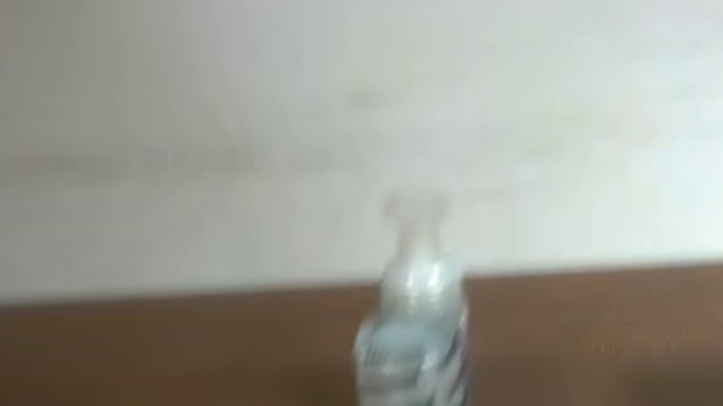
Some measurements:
[INFO] the point at (x=529, y=377) depth from viewpoint: 46.5 cm.
[INFO] the point at (x=529, y=377) ↔ the point at (x=545, y=197) distance: 20.3 cm.
[INFO] depth at the point at (x=531, y=174): 60.9 cm.
[INFO] the point at (x=273, y=174) depth estimate: 62.6 cm.
[INFO] straight-line distance the point at (x=206, y=151) to the point at (x=531, y=174): 29.1 cm.
[INFO] depth of the point at (x=206, y=151): 62.3 cm.
[INFO] estimated depth of the point at (x=436, y=224): 63.0 cm.
